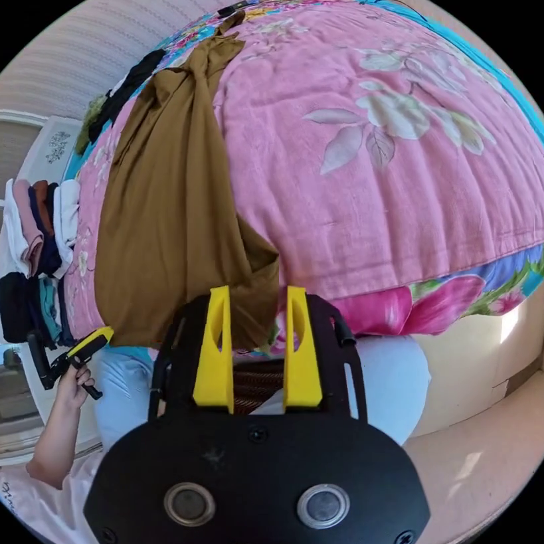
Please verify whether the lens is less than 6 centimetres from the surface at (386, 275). No.
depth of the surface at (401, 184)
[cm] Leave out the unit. 11.8
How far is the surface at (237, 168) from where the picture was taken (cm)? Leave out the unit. 15.5
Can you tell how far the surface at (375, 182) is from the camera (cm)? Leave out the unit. 12.5
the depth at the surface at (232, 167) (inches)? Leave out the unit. 6.2
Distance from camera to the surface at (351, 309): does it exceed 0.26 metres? No.
